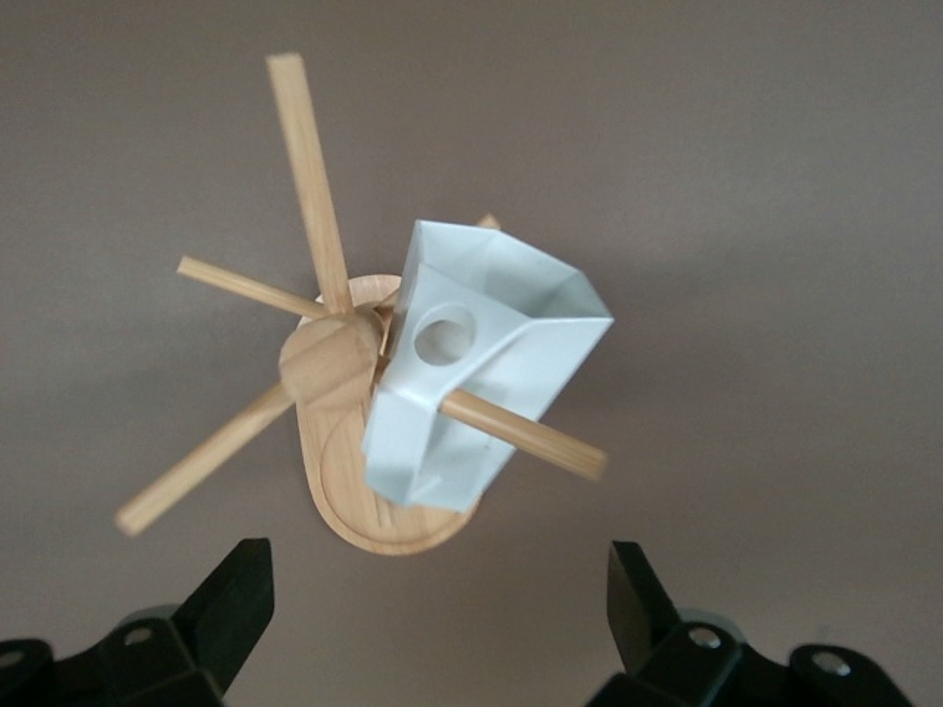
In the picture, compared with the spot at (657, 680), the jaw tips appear higher.
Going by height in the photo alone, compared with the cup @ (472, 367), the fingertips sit lower.
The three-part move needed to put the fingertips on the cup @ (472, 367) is 0.9 centimeters right, 5.8 centimeters up and 2.0 centimeters forward.
